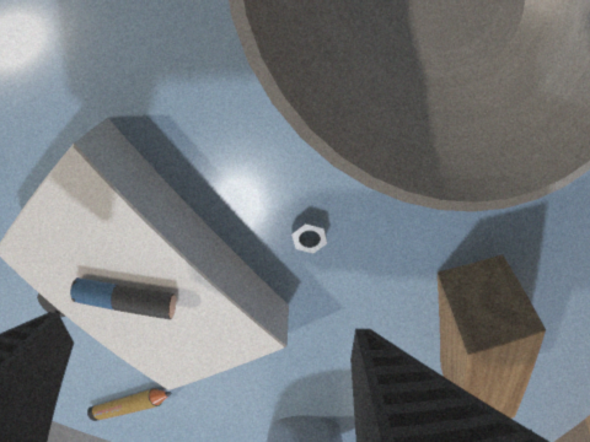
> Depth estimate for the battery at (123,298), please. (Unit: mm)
130 millimeters
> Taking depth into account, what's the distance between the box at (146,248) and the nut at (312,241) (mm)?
66 millimeters
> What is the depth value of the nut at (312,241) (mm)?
154 millimeters
